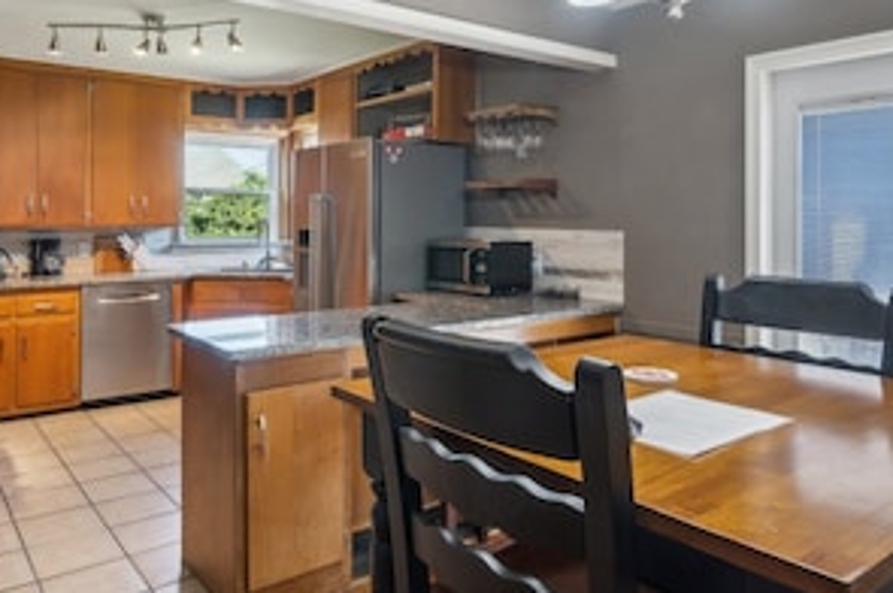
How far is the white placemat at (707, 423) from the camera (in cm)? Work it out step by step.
Endpoints: (630, 399), (769, 431)
True size ≈ 25.4 cm
Size in the image = √((769 − 630)² + (431 − 399)²) = 143 px
Focal length ≈ 720 px
Distance = focal length × true size / size in the image = 720 × 25.4 / 143 = 127.9 cm
